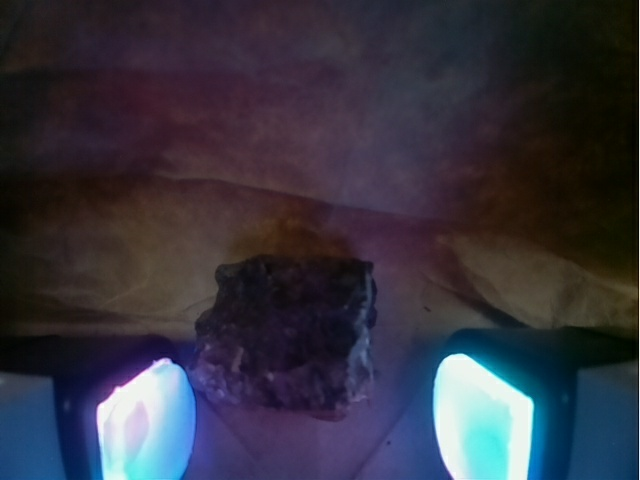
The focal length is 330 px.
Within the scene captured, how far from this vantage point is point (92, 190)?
9.3cm

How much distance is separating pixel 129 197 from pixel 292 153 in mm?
49

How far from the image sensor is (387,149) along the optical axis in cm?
9.1

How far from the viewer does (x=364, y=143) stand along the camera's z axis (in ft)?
0.298

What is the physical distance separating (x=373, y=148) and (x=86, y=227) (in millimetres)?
85

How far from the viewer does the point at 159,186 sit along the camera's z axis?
0.308ft

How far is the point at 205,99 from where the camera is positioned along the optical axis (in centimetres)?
9.2

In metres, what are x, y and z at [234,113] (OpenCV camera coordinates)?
(-0.019, -0.037, 0.092)

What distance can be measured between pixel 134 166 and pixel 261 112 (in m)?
0.040

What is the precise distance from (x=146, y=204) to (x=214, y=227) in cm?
2.1

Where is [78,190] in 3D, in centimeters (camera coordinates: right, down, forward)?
(-6.5, -1.6, 9.2)

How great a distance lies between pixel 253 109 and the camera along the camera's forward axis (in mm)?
91

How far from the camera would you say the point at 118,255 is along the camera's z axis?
93 millimetres

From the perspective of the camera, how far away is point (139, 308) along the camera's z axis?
0.092 meters
